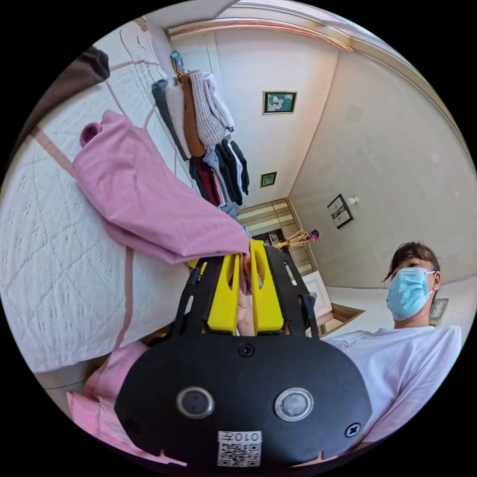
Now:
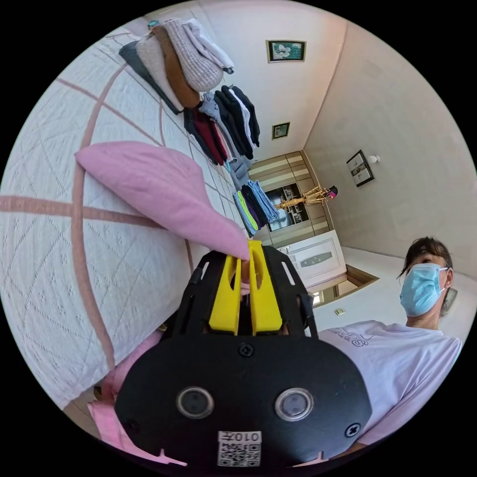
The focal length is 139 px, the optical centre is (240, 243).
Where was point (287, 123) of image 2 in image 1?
[275, 173]
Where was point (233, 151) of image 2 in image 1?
[226, 197]
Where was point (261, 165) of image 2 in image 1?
[248, 211]
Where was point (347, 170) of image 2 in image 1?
[328, 213]
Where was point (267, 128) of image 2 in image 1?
[256, 177]
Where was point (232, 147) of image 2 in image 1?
[226, 194]
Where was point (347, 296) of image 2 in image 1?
[334, 331]
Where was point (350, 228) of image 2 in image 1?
[333, 268]
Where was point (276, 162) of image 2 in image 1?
[262, 209]
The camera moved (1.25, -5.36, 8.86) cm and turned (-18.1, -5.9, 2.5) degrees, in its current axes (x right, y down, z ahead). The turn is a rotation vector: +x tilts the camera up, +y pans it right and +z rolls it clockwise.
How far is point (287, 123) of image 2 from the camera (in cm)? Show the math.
In image 1: (275, 173)
Lens distortion: too large to triangulate
Depth by eye ≈ 236.4 cm
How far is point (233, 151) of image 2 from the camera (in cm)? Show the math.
In image 1: (226, 197)
Lens distortion: too large to triangulate
Depth by eye ≈ 69.8 cm
